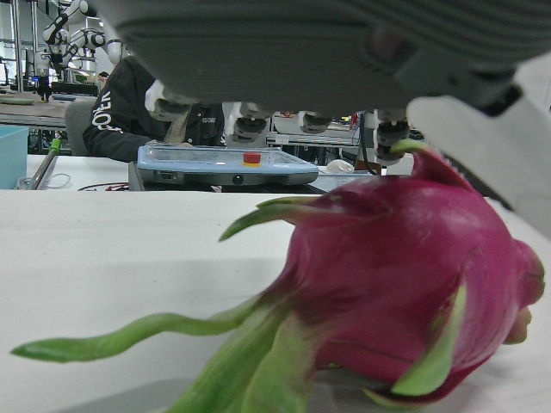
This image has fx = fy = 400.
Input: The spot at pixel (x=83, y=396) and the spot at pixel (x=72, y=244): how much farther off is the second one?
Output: approximately 152 mm
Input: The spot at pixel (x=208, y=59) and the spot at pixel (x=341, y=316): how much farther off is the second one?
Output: approximately 71 mm
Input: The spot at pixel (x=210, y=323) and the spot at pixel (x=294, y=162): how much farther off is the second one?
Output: approximately 570 mm
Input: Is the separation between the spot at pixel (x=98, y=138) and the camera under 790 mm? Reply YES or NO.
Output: NO
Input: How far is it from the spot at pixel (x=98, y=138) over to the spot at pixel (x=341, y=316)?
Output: approximately 1406 mm
